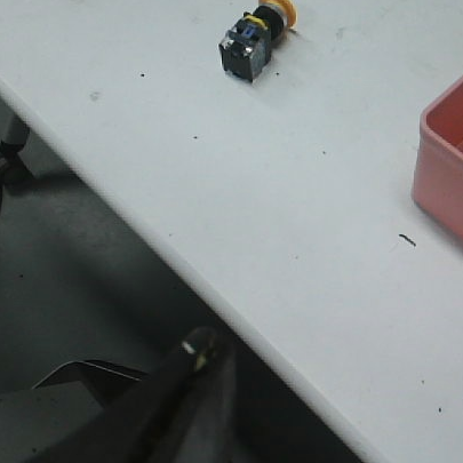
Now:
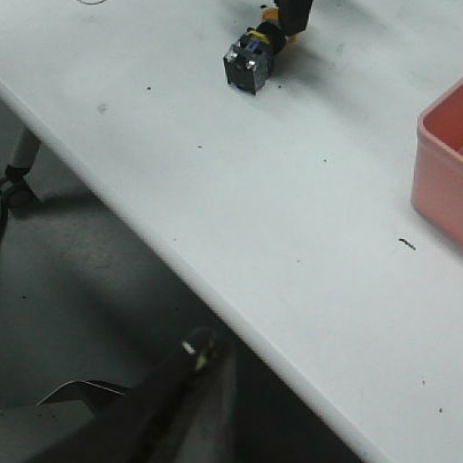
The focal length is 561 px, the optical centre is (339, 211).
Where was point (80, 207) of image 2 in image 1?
[76, 185]
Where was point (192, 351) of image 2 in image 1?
on the gripper
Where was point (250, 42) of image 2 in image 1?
[247, 28]
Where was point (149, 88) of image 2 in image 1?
[142, 75]
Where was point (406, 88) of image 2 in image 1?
[408, 76]
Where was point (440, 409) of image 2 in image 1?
[439, 409]
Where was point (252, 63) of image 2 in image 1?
[248, 50]
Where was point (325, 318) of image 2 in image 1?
[324, 316]
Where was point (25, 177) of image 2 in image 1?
[19, 154]
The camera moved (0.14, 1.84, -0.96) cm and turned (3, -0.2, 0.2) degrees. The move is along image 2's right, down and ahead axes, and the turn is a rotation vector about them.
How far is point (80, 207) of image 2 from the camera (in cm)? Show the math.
Same point in image 1: (76, 185)
Lens distortion: small
Without the rotation = (76, 185) rotated by (-3, 0.2, -0.2) degrees = (79, 215)
Parallax in y = 215 − 207 = 8 px, too small to triangulate
Depth by eye ≈ 130.1 cm
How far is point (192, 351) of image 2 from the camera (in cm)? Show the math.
Same point in image 1: it moves with the camera, so can't triangulate
Depth by eye ≈ 9.9 cm
